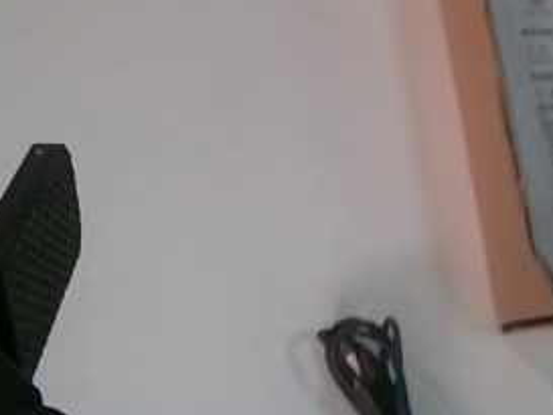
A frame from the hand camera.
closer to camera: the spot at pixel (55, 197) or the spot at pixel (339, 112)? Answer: the spot at pixel (55, 197)
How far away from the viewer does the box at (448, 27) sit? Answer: about 42.6 centimeters
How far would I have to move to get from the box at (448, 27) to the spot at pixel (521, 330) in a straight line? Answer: about 14.8 centimeters
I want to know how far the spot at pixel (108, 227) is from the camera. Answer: about 35.4 centimeters
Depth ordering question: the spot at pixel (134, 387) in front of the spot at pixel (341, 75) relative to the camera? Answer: yes
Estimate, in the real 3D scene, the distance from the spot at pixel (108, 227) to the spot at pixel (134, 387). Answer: about 6.2 centimeters
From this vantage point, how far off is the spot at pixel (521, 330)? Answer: about 41.0 centimeters
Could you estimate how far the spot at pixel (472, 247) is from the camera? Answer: about 41.0 centimeters
